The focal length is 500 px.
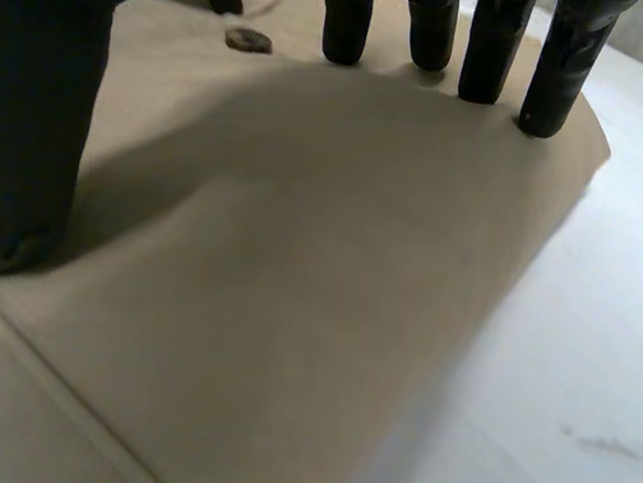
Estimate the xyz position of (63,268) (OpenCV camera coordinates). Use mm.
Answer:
(-66, 7, 129)

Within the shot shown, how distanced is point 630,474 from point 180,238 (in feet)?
0.473

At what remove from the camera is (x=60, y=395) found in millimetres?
107

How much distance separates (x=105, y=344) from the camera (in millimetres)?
117

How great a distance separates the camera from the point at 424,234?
0.572 ft

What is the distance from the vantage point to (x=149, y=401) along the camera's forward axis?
0.111 meters

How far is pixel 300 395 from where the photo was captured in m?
0.122

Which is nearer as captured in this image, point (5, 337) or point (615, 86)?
point (5, 337)

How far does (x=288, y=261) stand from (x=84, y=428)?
6.8 cm

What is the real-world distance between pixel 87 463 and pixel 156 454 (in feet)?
0.043

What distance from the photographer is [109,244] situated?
13.8cm

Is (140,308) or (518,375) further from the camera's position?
(518,375)

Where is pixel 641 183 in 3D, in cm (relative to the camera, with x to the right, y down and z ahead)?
(18.4, -3.3, 28.3)

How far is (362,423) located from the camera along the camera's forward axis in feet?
0.409

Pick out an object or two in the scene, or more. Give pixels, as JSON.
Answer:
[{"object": "button", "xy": [249, 41]}]

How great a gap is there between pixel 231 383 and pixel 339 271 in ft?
0.161

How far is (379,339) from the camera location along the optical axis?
14.1cm

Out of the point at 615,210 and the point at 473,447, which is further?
the point at 615,210
